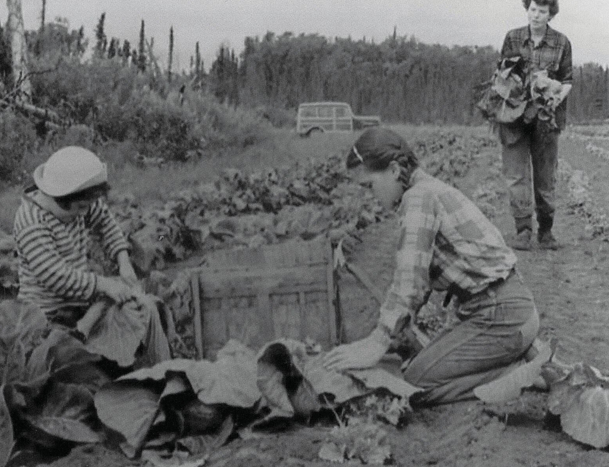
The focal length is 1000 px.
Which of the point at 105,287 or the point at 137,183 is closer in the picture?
the point at 105,287

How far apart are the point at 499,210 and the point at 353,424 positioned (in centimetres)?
856

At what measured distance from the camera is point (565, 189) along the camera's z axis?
1564 cm

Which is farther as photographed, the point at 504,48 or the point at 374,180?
the point at 504,48

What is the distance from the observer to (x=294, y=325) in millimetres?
5403

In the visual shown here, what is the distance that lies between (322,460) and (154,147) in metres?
15.7

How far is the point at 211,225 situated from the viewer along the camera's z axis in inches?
358

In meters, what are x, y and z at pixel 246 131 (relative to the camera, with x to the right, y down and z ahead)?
(-1.43, -2.53, 24.91)

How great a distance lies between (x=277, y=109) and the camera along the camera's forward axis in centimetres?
5409

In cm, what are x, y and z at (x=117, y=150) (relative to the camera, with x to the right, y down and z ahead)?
(-331, -147, 1780)

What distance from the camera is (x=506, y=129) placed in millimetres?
8371

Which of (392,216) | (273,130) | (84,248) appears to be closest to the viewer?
(84,248)

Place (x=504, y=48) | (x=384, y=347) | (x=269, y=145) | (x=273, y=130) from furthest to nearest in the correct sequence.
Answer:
(x=273, y=130)
(x=269, y=145)
(x=504, y=48)
(x=384, y=347)

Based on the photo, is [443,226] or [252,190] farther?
[252,190]

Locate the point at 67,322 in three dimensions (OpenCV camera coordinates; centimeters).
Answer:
(-120, 45, 508)

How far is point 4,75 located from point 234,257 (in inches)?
565

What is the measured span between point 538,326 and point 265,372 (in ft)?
4.74

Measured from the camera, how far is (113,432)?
4.23 metres

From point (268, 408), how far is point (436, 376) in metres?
0.89

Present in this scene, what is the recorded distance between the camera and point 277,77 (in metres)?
76.1

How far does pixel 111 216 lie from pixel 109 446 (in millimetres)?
1815

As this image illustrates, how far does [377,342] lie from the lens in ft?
14.5

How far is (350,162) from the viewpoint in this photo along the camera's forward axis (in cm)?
450
